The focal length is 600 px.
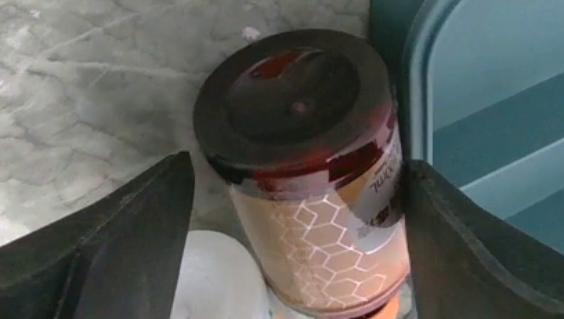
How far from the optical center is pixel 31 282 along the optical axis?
7.5cm

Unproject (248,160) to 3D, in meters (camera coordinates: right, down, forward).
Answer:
(-0.007, 0.000, 0.122)

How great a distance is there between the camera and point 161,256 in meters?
0.12

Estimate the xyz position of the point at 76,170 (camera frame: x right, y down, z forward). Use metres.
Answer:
(-0.050, 0.002, 0.150)

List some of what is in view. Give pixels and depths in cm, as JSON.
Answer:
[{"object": "amber bottle", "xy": [317, 228], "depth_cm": 13.1}]

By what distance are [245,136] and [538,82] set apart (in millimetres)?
124

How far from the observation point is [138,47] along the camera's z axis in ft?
0.44

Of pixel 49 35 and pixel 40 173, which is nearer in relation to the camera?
pixel 49 35

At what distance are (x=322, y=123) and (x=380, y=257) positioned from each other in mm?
42

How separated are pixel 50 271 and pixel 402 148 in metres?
0.10

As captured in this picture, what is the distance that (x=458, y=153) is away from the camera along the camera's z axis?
0.622 ft

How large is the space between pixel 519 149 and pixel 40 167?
0.14 metres

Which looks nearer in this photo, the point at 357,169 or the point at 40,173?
the point at 357,169

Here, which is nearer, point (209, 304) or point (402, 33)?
point (402, 33)

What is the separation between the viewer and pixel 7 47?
0.403 ft

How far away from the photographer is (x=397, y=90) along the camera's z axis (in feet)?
0.47

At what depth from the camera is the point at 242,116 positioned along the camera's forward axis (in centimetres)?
13.0

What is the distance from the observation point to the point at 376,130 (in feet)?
0.39
